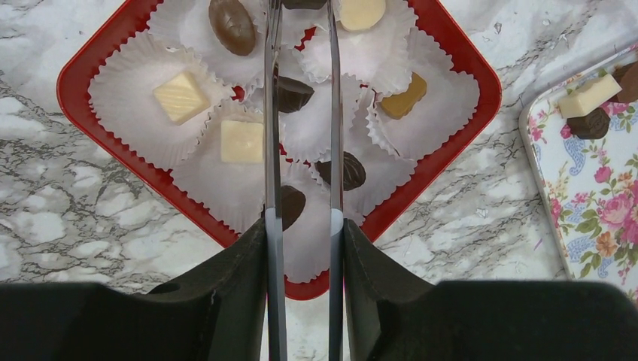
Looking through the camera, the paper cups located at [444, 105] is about 23.4 centimetres away.
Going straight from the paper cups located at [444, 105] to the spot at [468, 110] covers 2.0 centimetres.
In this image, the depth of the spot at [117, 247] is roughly 23.1 centimetres.
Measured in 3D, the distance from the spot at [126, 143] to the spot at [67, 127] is 5.7 centimetres.
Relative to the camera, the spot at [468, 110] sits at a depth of 21.8 centimetres.
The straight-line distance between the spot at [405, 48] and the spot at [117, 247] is 24.2 centimetres.
